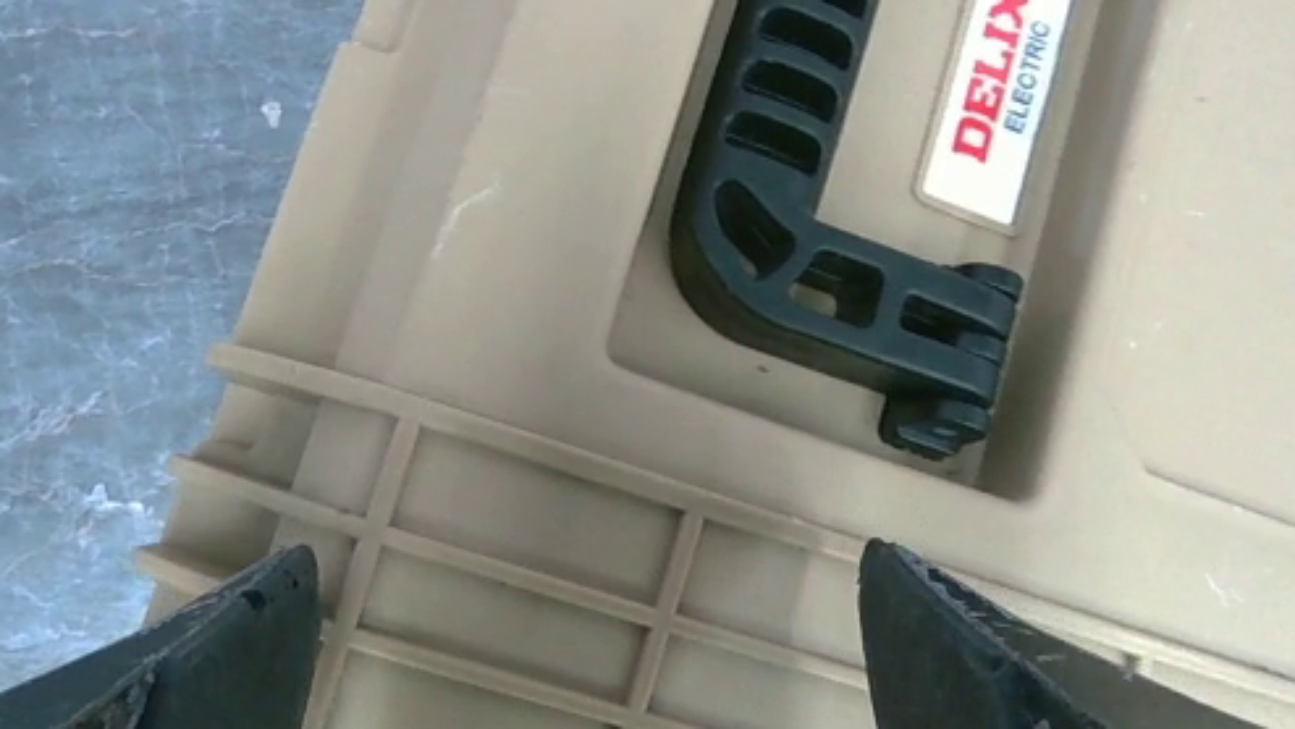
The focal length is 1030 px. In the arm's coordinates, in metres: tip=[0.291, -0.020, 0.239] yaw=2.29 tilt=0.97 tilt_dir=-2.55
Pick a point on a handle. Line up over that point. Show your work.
Handle: pixel (800, 108)
Spot straight below the gripper: (577, 576)
Error right in the picture ≈ 0.041 m
Error up in the picture ≈ 0.081 m
Picture right, in the arm's axes = (cos(yaw), sin(yaw)) = (cos(2.29), sin(2.29)) = (-0.659, 0.752)
Picture up, in the arm's axes = (-sin(yaw), cos(yaw)) = (-0.752, -0.659)
Move = error right * picture right + error up * picture up = 0.041 * (-0.659, 0.752) + 0.081 * (-0.752, -0.659) = (-0.088, -0.023) m
Target = tip + move = (0.291, -0.020) + (-0.088, -0.023) = (0.203, -0.043) m
Length of the move = sqrt((-0.088)^2 + (-0.023)^2) = 0.091 m
Already lined up (within 0.02 m)? 0.091 >= 0.02, so no
